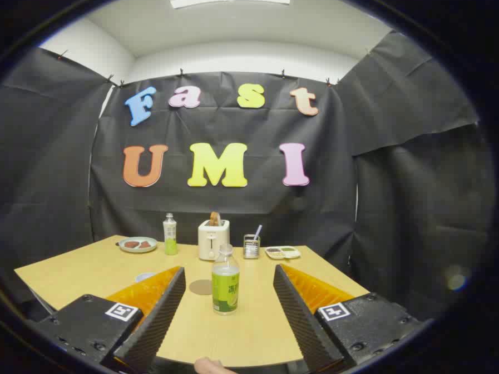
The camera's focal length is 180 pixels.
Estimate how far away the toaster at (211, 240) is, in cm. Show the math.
Physical size ≈ 12.8 cm
Opposite edges: (198, 240), (229, 240)
Size in the image = 229 − 198 = 31 px
Distance from the camera = focal length × physical size ÷ size in the image = 180 × 12.8 ÷ 31 = 74.3 cm
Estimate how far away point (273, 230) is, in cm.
99.1
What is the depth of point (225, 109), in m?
1.036
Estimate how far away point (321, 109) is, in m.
1.011
